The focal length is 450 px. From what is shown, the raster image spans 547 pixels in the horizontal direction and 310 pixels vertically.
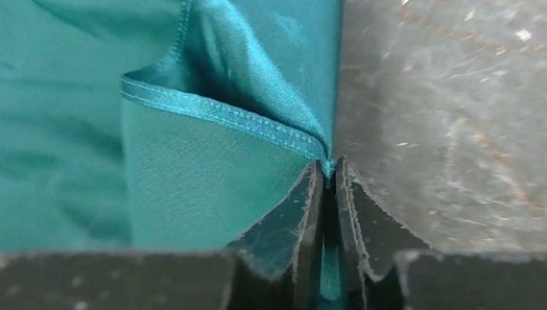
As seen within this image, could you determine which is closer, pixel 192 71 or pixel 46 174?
pixel 192 71

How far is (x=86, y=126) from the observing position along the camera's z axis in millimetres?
241

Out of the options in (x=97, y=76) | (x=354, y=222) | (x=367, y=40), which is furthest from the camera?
(x=97, y=76)

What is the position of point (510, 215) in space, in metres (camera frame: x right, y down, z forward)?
(0.106, 0.028, 0.192)

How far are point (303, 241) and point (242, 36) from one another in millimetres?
136

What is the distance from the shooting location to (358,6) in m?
0.220

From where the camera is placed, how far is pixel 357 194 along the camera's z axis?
11.0 centimetres

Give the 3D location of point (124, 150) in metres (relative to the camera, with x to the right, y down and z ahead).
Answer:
(-0.071, -0.003, 0.232)

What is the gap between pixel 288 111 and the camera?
7.70 inches

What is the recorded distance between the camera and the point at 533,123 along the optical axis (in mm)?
193

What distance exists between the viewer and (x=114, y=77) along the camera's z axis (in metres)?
0.243

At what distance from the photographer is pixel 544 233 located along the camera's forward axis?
188mm

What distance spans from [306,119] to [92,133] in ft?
0.377

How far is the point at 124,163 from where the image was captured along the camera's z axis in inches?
9.18

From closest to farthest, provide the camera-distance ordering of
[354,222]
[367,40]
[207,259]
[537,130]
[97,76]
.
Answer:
[207,259] < [354,222] < [537,130] < [367,40] < [97,76]

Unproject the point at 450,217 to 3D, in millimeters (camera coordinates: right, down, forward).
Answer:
(81, 29, 199)

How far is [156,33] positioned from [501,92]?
0.179 meters

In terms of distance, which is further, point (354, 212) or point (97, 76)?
point (97, 76)

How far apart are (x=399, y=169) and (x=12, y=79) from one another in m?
0.207

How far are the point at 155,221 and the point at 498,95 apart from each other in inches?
6.97

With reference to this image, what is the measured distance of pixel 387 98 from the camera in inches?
8.31

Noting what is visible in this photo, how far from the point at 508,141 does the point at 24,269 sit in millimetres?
203
